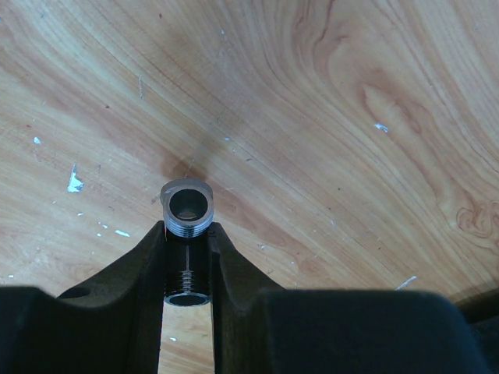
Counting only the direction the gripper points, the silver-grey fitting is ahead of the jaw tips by 9 mm.
